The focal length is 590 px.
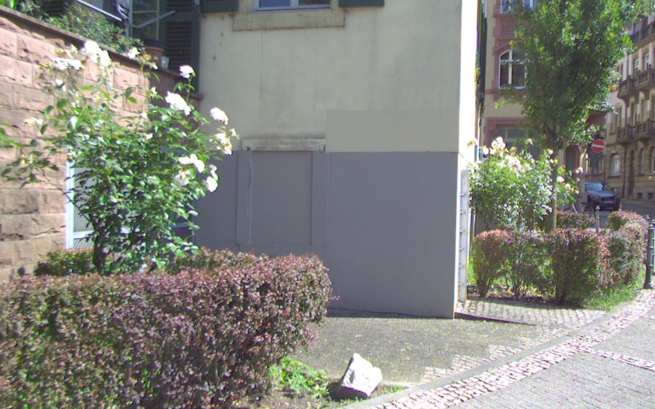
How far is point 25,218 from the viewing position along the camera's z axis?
4.38m

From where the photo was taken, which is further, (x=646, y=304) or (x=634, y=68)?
(x=634, y=68)

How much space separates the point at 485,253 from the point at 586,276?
1204mm

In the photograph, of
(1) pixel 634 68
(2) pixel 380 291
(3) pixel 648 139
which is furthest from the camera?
(1) pixel 634 68

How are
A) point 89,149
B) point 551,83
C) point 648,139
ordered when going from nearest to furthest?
point 89,149
point 551,83
point 648,139

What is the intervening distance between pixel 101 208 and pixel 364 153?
140 inches

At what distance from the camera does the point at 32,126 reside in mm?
4028

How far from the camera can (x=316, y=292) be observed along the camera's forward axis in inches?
258

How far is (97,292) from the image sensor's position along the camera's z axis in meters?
4.43

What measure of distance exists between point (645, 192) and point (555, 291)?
40239 mm

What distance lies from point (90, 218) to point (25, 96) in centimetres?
137

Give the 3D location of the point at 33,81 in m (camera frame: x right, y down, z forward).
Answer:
(-2.18, -0.88, 4.47)

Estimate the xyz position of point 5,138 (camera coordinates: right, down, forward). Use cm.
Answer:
(-223, -44, 418)

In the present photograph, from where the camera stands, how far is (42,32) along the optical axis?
455cm

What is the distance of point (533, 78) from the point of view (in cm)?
1167

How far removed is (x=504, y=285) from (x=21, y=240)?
5338 millimetres

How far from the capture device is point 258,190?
675 cm

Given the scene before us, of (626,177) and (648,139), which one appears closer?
(648,139)

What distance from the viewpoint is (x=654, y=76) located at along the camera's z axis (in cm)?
3899

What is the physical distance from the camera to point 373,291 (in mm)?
6385

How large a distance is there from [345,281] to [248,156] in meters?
1.75

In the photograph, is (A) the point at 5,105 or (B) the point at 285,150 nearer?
(A) the point at 5,105

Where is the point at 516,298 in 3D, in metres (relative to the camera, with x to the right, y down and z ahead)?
(2.33, 1.11, 7.11)
